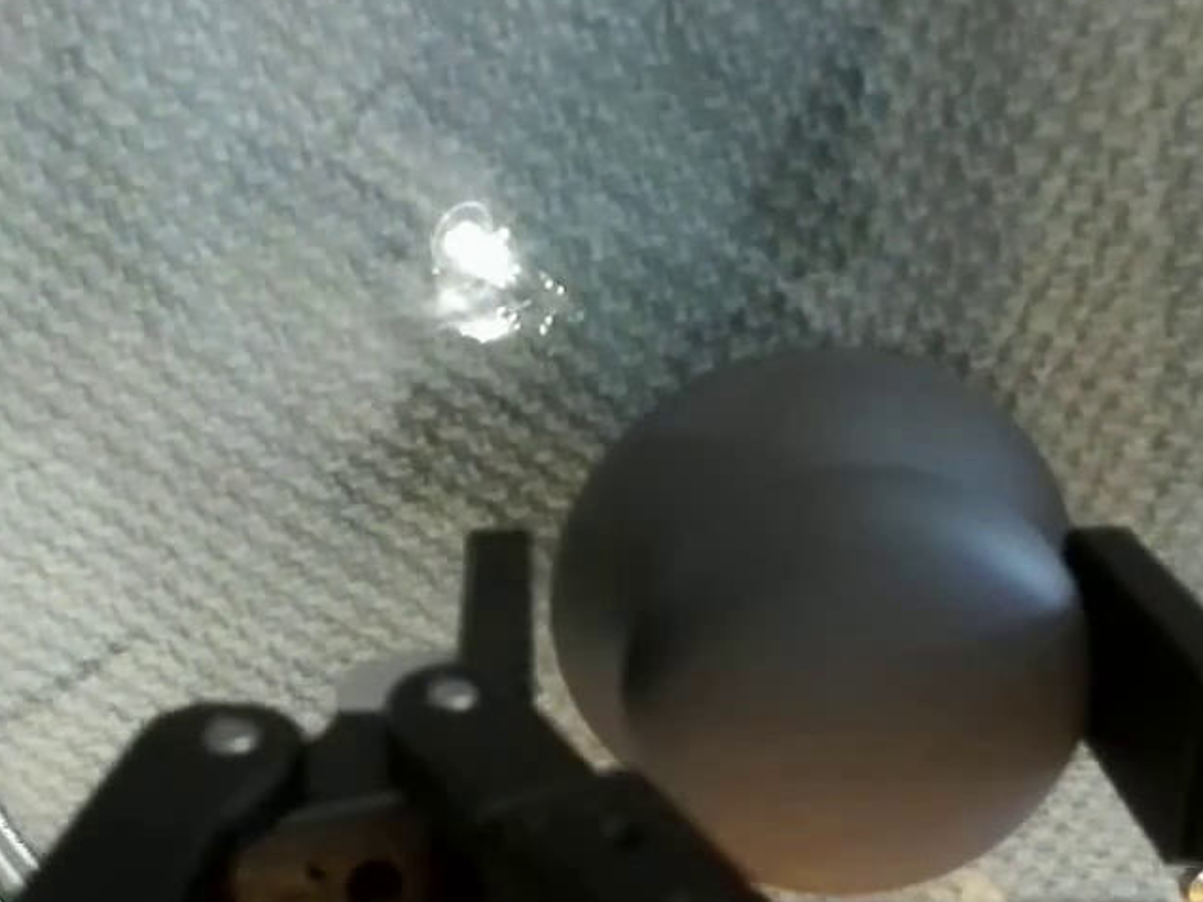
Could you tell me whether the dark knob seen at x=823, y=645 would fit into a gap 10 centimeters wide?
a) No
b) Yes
b) Yes
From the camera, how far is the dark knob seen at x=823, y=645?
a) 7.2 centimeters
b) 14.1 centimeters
b) 14.1 centimeters
